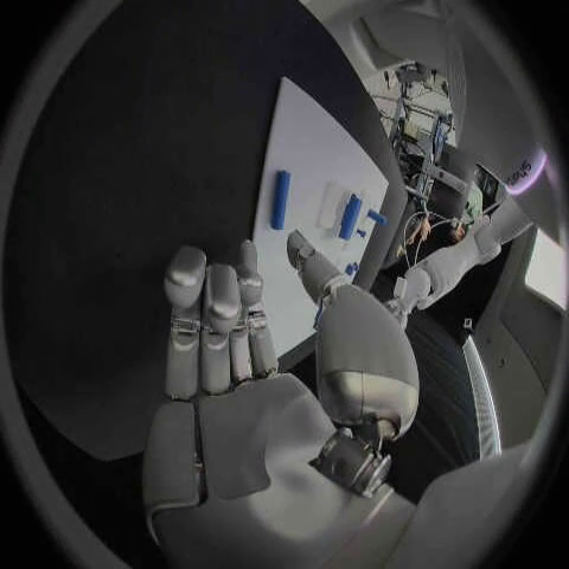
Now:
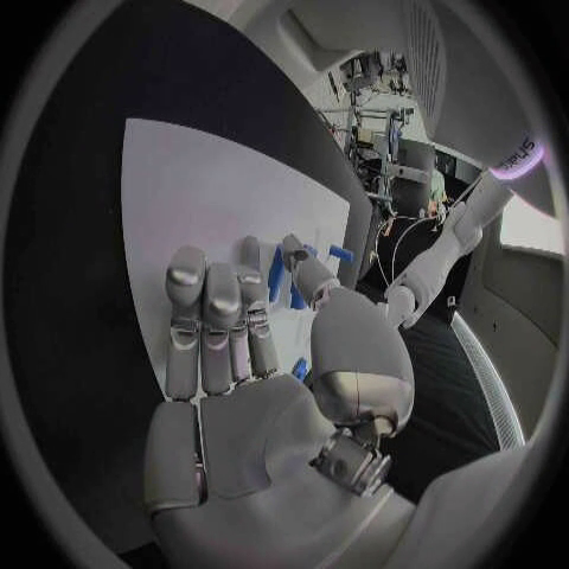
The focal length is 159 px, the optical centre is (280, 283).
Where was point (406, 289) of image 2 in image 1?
[424, 272]
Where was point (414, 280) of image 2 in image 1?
[433, 268]
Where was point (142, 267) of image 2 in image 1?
[272, 159]
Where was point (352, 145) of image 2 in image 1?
[397, 135]
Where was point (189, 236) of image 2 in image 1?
[298, 155]
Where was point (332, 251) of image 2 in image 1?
[370, 214]
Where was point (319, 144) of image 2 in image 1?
[373, 128]
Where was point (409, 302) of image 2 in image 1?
[425, 285]
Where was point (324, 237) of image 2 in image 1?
[364, 200]
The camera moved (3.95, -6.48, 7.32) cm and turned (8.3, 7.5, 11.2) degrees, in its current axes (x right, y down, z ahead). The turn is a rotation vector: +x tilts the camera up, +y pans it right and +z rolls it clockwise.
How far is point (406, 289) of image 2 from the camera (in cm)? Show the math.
Same point in image 1: (424, 272)
Lens distortion: too large to triangulate
Depth ≈ 33.5 cm
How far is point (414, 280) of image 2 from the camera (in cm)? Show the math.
Same point in image 1: (433, 268)
Lens distortion: too large to triangulate
Depth ≈ 34.4 cm
